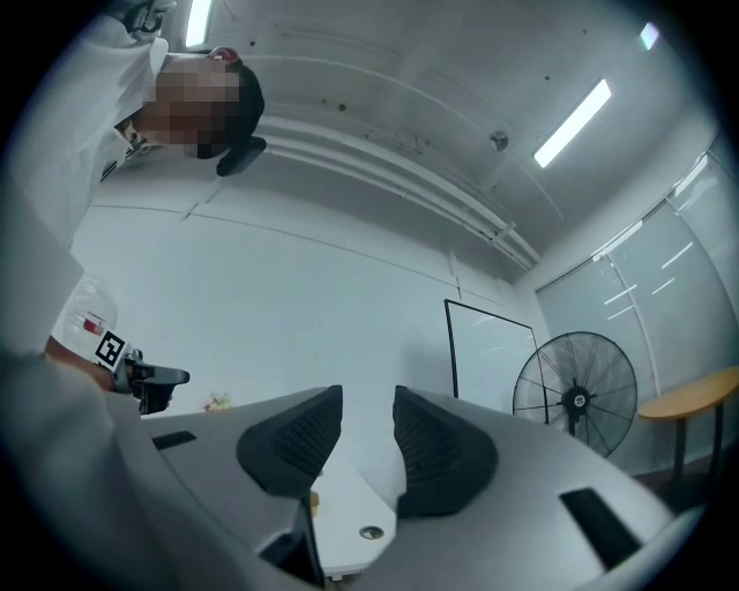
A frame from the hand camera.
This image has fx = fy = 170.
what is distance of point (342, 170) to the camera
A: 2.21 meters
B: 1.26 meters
B

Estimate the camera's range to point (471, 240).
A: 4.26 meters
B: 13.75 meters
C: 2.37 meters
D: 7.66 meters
C

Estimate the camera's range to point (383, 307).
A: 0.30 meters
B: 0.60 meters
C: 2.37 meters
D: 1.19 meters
D

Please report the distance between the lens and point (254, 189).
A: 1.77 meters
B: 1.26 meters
B

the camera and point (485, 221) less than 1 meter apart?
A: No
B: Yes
A

